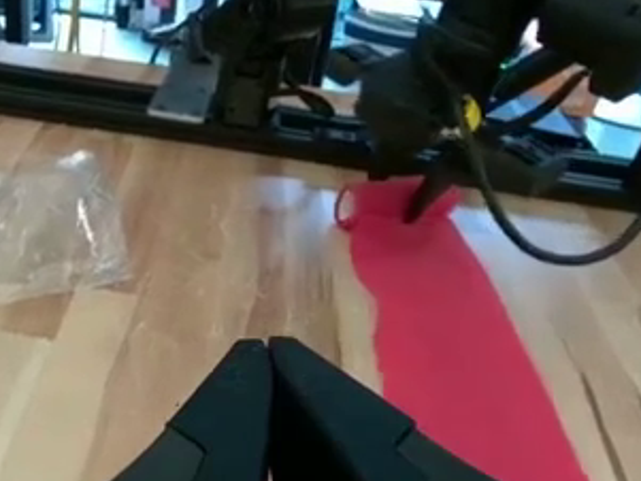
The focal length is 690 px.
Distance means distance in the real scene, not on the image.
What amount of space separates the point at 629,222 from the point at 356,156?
25.0cm

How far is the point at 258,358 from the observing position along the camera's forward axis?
94 mm

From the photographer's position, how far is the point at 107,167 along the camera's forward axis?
0.564 meters

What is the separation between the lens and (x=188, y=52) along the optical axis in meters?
0.689

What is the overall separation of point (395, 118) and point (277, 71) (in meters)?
0.176

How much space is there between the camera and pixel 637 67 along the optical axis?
16.58 inches

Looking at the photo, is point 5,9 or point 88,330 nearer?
point 88,330

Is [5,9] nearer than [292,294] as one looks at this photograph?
No

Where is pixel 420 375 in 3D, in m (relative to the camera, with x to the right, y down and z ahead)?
(0.058, 0.082, 0.436)

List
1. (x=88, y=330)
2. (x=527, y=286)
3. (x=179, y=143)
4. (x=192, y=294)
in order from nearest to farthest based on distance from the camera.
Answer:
(x=88, y=330) < (x=192, y=294) < (x=527, y=286) < (x=179, y=143)

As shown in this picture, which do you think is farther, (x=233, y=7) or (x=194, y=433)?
(x=233, y=7)

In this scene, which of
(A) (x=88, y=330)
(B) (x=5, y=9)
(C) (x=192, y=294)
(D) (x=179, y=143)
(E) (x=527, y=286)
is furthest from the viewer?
(B) (x=5, y=9)

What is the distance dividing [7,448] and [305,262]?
0.256 metres

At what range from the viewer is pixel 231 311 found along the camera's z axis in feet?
1.455

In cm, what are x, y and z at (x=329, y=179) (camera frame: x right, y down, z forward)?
(0.4, -5.4, 63.1)

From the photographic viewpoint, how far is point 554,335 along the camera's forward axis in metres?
0.506

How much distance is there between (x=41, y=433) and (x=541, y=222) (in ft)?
1.545

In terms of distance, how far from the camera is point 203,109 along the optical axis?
0.629 metres

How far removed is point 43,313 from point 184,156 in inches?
9.67

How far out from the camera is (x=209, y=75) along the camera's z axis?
2.213 feet

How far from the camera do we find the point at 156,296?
43.8cm

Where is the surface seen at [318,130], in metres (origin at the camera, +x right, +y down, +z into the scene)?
(-0.005, -0.102, 0.652)

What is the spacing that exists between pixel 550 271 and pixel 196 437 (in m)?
0.542
